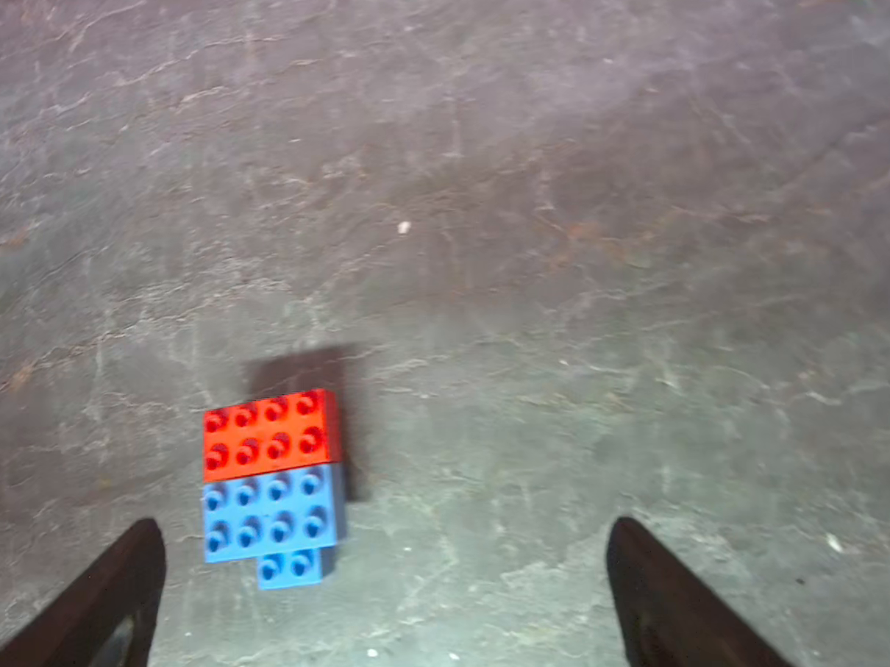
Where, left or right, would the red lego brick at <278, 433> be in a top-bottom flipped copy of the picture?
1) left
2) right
1
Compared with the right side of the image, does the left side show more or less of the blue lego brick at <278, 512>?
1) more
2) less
1
